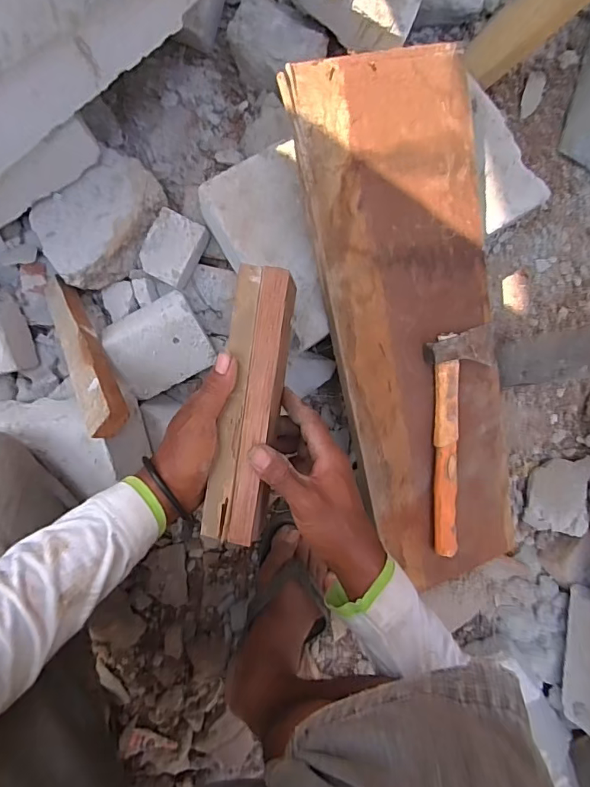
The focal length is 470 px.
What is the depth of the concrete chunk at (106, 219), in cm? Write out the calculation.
Edge pixels: (51, 266), (157, 180)
Physical size ≈ 15.9 cm
Size in pixels = √((157 − 51)² + (266 − 180)²) = 136 px
Distance = focal length × physical size / size in pixels = 470 × 15.9 / 136 = 54.9 cm
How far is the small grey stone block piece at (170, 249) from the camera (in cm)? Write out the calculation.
Edge pixels: (187, 218), (156, 279)
Physical size ≈ 8.0 cm
Size in pixels = √((187 − 156)² + (279 − 218)²) = 68 px
Distance = focal length × physical size / size in pixels = 470 × 8.0 / 68 = 55.3 cm
